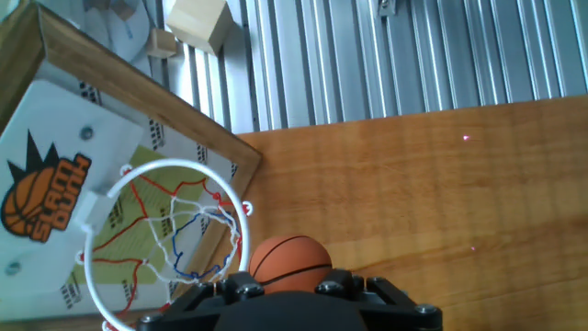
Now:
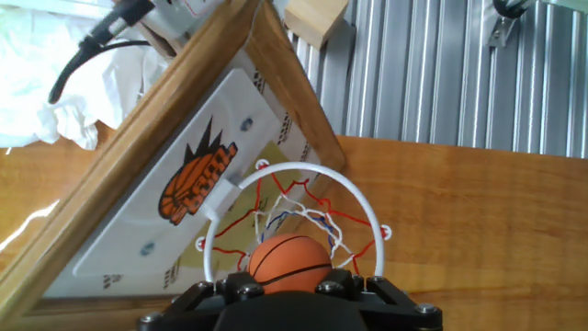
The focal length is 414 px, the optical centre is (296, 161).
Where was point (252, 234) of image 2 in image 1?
[151, 241]
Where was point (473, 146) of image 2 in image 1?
[384, 116]
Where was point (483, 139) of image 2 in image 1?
[394, 107]
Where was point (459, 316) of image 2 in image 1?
[405, 284]
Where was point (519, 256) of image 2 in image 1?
[452, 213]
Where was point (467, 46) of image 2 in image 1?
[360, 21]
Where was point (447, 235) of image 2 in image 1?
[377, 207]
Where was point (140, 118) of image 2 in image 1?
out of view
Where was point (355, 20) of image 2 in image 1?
[246, 21]
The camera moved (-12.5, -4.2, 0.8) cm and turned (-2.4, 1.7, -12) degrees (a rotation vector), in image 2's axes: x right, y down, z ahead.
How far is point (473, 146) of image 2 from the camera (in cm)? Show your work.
In image 1: (384, 116)
Lens distortion: small
Corrected for the turn = (384, 116) rotated by (2.4, -1.7, 12) degrees = (381, 117)
Disparity in x = 381 - 473 = -92 px
Pixels from centre = 381 - 296 = 85 px
Depth = (focal length · move right - pixels from centre · move ahead) / disparity = (414 · (-12.5) - 85 · 0.8) / (-92) = (-5175 - 68) / (-92) = -5243 / (-92) = 57.0 cm
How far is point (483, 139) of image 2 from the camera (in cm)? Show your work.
In image 1: (394, 107)
Lens distortion: small
Corrected for the turn = (394, 107) rotated by (2.4, -1.7, 12) degrees = (393, 110)
Disparity in x = 393 - 483 = -90 px
Pixels from centre = 393 - 296 = 97 px
Depth = (focal length · move right - pixels from centre · move ahead) / disparity = (414 · (-12.5) - 97 · 0.8) / (-90) = (-5175 - 77.6) / (-90) = -5252.6 / (-90) = 58.4 cm
